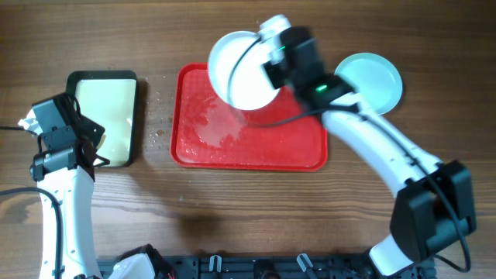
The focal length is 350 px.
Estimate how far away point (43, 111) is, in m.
0.557
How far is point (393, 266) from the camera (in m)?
0.612
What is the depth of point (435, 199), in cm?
48.9
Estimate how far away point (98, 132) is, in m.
0.710
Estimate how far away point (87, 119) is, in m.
0.697
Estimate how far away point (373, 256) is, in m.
0.665
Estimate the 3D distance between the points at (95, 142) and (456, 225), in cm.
63.7
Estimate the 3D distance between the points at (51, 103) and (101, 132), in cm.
16.2
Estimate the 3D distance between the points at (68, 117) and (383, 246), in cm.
57.6
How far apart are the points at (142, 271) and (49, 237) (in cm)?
23.2
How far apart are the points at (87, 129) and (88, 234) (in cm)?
28.8
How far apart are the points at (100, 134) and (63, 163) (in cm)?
20.2
